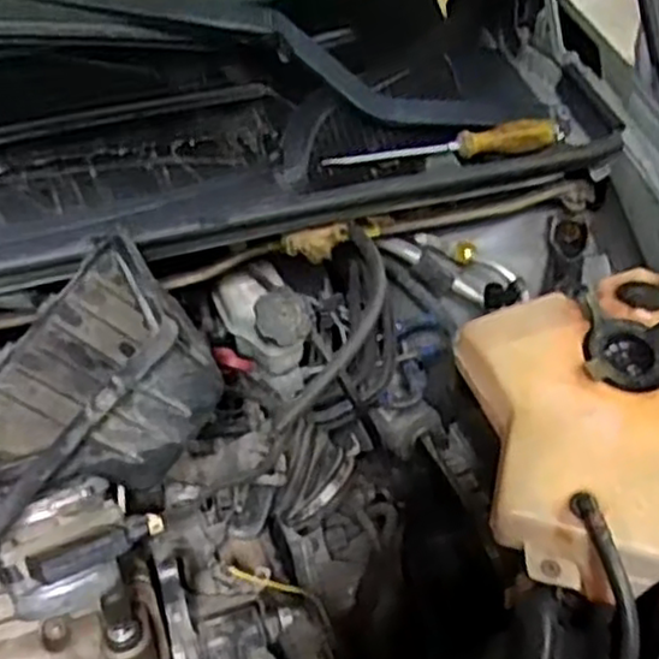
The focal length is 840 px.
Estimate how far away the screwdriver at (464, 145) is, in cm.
89.7
